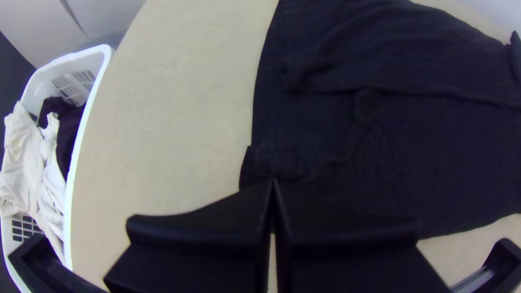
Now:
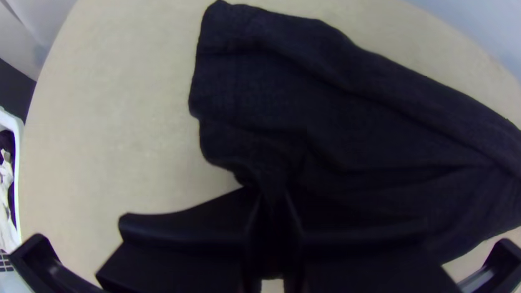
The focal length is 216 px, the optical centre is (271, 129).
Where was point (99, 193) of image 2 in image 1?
[209, 36]
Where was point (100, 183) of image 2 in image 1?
[210, 33]
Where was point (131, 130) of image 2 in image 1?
[232, 11]
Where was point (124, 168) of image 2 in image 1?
[229, 23]
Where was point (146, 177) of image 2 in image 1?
[244, 23]
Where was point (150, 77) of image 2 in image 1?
out of view
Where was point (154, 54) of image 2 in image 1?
out of view
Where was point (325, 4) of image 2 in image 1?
out of view
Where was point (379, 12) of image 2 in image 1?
out of view
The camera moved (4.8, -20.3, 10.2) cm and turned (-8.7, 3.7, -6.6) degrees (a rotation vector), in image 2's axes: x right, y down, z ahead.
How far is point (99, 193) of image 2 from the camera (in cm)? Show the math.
Same point in image 1: (209, 36)
Lens distortion: too large to triangulate
Depth ~ 11.3 cm
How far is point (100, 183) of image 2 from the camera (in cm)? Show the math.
Same point in image 1: (210, 33)
Lens distortion: too large to triangulate
Depth ~ 11.5 cm
